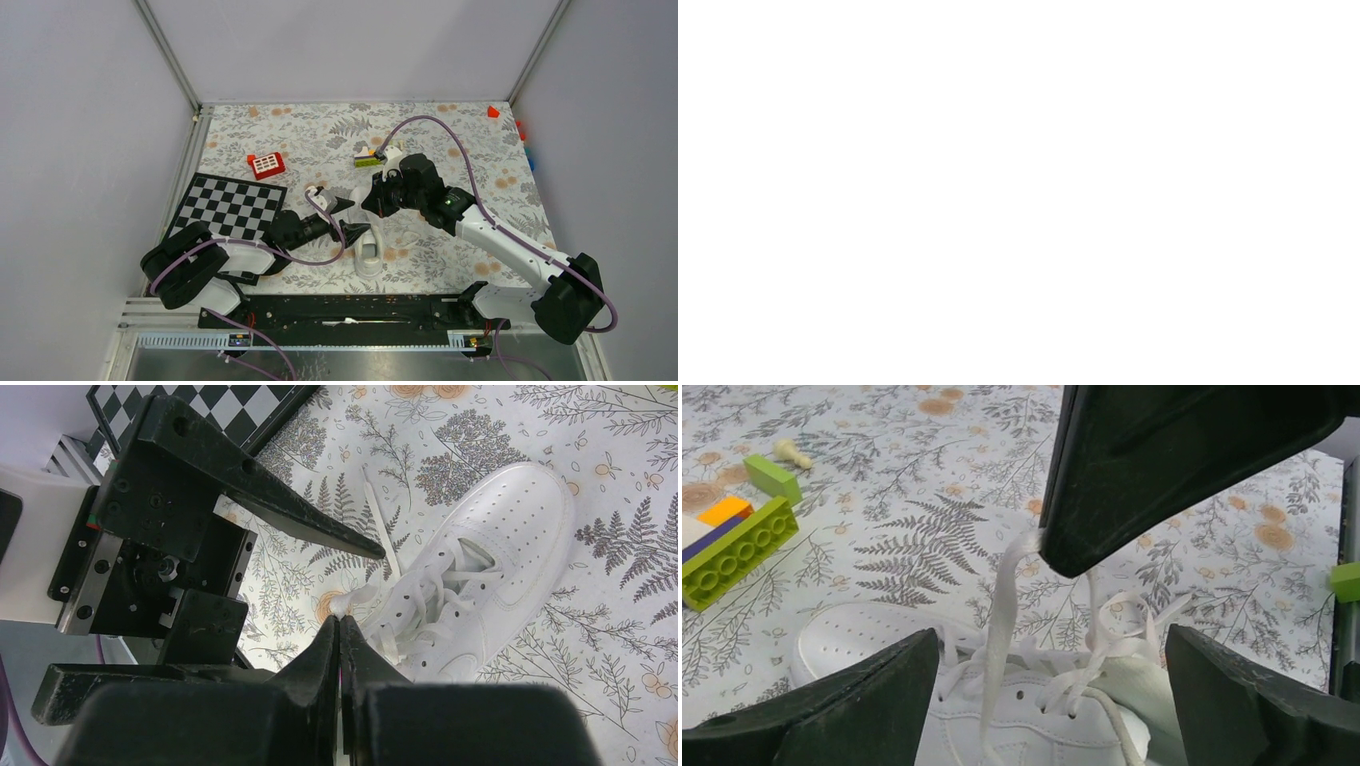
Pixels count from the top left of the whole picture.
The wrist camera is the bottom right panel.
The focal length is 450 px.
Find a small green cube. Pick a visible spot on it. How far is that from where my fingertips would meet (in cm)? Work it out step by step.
Where the fingertips would meet: pixel (1050, 637), depth ~ 14.9 cm
Small green cube: pixel (1350, 581), depth ~ 39.3 cm
Ahead = object depth - fingertip depth = 39.3 - 14.9 = 24.4 cm
Right of the fingertips ~ 26.2 cm
Down from the fingertips ~ -1.8 cm
Straight-line distance = sqrt(ahead**2 + right**2 + down**2) = sqrt(24.4**2 + 26.2**2 + (-1.8)**2) = 35.8 cm
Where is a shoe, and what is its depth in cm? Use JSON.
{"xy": [1030, 732], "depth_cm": 18.2}
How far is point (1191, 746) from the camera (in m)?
0.120
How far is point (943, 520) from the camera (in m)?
0.399
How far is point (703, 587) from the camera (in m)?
0.297
